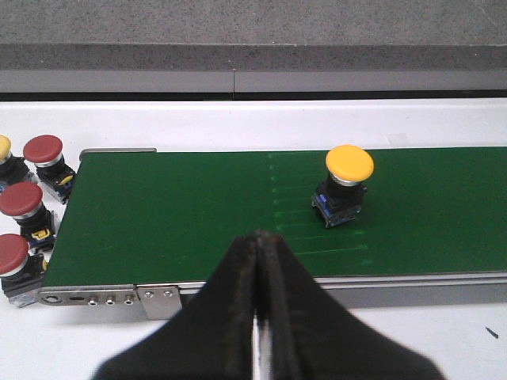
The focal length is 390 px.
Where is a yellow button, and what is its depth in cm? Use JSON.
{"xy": [347, 161], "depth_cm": 31.8}
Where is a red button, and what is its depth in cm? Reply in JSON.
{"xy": [21, 197], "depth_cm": 36.2}
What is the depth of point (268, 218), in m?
0.366
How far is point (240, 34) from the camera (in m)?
0.516
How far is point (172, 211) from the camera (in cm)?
36.6
